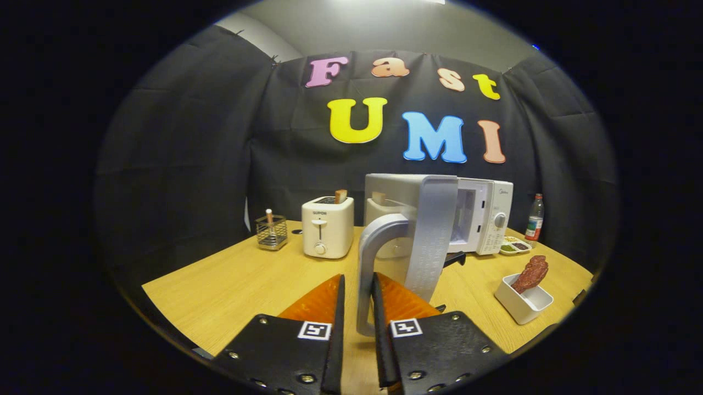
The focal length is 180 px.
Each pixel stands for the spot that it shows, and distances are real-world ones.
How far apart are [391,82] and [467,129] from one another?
20.48 inches

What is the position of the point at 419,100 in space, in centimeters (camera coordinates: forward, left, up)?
(78.2, -33.6, 64.9)

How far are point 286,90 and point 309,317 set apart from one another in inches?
48.38

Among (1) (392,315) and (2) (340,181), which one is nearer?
(1) (392,315)

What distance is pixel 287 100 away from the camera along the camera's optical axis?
0.835 meters

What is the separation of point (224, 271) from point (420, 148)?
95.2cm

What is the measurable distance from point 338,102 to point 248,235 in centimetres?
98.3

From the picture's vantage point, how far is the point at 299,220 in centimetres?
89.3

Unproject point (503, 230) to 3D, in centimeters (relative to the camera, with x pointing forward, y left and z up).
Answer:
(37.6, -40.5, -8.3)

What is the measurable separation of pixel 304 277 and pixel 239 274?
0.545 feet

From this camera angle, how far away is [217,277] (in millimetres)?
295

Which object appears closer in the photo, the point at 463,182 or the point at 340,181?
the point at 463,182

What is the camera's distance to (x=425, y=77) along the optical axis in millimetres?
757

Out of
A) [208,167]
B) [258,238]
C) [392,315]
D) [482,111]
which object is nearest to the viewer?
[392,315]

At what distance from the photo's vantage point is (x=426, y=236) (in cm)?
10.8

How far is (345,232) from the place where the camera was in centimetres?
45.4

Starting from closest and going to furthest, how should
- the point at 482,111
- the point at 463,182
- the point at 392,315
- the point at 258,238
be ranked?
1. the point at 392,315
2. the point at 463,182
3. the point at 258,238
4. the point at 482,111

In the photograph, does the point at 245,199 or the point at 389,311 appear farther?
the point at 245,199

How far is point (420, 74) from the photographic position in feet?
2.487

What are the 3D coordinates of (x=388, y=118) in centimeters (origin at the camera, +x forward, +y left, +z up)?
(81.2, -15.6, 50.6)

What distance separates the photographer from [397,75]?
0.777m

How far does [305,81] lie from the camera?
32.24 inches

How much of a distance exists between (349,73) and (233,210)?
3.646 ft
